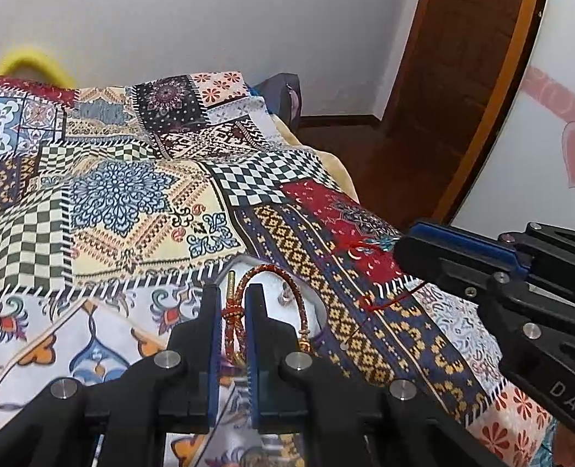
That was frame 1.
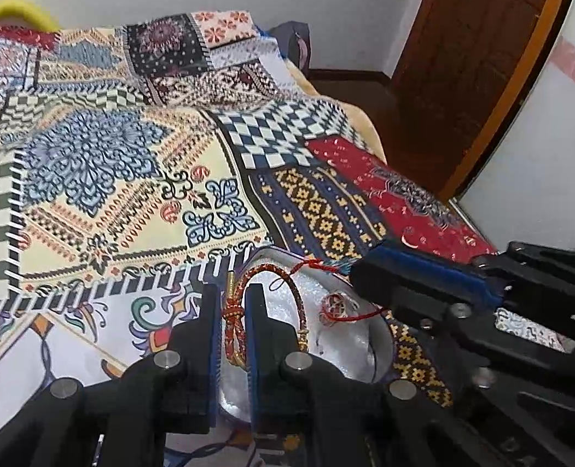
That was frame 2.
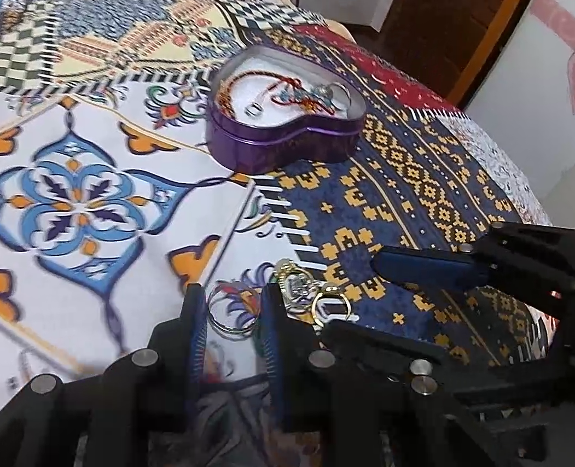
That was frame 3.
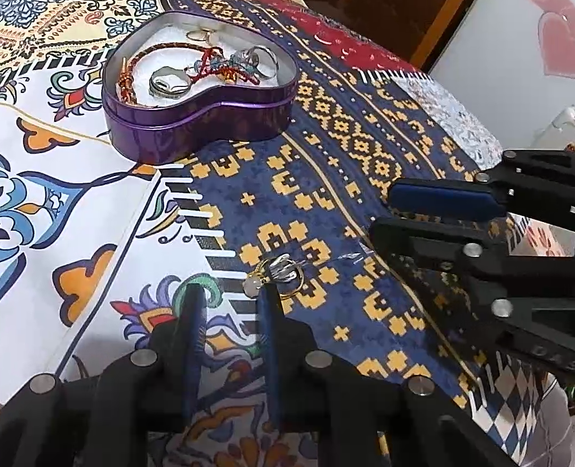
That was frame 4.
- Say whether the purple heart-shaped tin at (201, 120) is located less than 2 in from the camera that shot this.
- no
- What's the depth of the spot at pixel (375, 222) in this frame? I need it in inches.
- 5.8 in
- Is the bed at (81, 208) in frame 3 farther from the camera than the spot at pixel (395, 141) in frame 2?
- no
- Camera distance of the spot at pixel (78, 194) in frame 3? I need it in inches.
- 5.6 in
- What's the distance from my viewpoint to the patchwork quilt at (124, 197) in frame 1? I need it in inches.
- 13.0 in
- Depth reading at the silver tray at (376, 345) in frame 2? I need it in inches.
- 7.0 in
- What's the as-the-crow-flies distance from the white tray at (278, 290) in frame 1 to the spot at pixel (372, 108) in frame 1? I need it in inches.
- 86.9 in
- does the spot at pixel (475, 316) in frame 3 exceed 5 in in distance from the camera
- yes
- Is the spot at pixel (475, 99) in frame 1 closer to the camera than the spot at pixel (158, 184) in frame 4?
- no
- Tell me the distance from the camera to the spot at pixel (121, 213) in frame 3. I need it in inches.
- 5.7 in
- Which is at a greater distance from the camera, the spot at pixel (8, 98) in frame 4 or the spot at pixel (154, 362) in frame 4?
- the spot at pixel (8, 98) in frame 4
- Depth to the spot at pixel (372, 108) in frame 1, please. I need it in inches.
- 86.5 in
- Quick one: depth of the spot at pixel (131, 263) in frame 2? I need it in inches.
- 7.5 in
